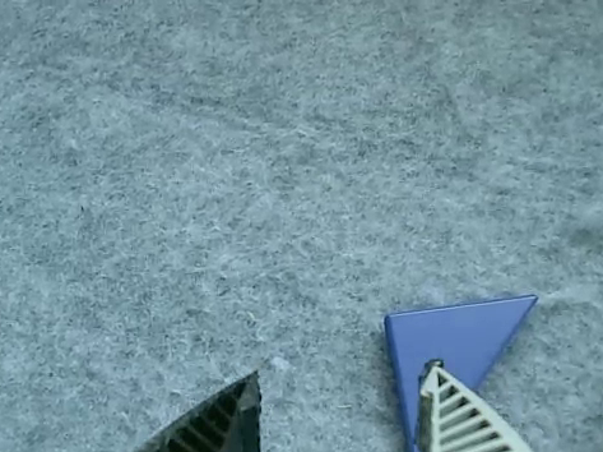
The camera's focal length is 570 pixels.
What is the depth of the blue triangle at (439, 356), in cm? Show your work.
Physical span: about 3.3 cm
Endpoints: (385, 317), (477, 384)
Apparent span = sqrt((477 - 385)^2 + (384 - 317)^2) = 114 px
Depth = focal length * physical span / apparent span = 570 * 3.3 / 114 = 16.5 cm
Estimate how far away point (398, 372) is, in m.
0.171
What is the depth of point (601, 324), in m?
0.179
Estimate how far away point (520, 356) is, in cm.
17.8
